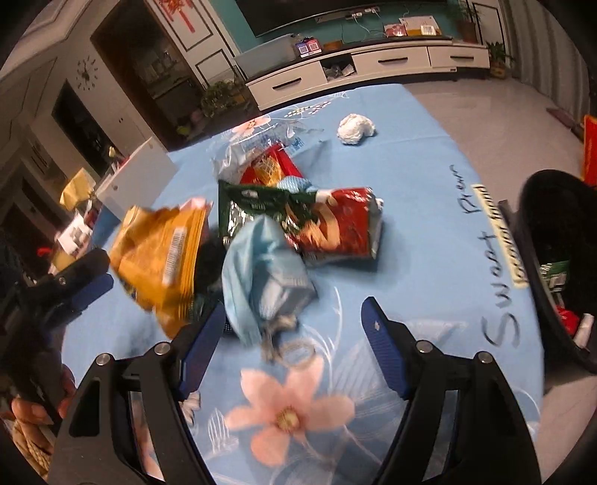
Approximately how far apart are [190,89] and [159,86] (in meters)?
0.595

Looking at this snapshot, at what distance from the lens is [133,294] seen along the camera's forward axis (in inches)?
6.91

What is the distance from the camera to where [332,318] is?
0.158 metres

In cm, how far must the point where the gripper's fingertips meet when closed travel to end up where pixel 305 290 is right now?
2.7

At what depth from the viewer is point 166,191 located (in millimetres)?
456

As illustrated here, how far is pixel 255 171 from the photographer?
25.9 cm

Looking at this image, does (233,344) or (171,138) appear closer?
(233,344)

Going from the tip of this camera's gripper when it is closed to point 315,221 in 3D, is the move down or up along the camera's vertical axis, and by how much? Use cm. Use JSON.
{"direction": "up", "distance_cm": 5.2}

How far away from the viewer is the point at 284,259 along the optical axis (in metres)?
0.147

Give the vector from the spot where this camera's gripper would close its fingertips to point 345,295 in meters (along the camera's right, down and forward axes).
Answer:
(0.036, 0.002, 0.035)

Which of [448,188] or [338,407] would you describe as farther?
[448,188]

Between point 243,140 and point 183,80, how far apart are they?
12.459ft

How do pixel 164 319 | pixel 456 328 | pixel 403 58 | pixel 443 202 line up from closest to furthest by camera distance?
pixel 456 328
pixel 164 319
pixel 443 202
pixel 403 58

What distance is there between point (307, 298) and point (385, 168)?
161 millimetres

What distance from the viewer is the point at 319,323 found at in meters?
0.159

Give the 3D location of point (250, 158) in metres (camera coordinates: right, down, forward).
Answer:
(-0.052, -0.097, 0.249)

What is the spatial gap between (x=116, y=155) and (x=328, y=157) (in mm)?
565

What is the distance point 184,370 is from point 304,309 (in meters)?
0.116

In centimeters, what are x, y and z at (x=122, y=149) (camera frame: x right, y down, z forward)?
(-237.7, -127.7, 229.0)

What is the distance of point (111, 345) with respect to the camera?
0.771 ft

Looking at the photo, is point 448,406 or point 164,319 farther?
point 164,319

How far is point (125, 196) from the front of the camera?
1.281 ft

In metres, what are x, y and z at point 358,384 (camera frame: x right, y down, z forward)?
(0.040, 0.090, 0.122)

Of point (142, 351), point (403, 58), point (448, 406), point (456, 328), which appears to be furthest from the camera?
point (403, 58)

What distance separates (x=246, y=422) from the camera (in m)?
0.129

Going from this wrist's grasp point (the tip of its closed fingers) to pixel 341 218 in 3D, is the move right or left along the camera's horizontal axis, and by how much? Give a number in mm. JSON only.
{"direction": "right", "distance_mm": 28}

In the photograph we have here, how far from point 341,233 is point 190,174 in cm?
42.1
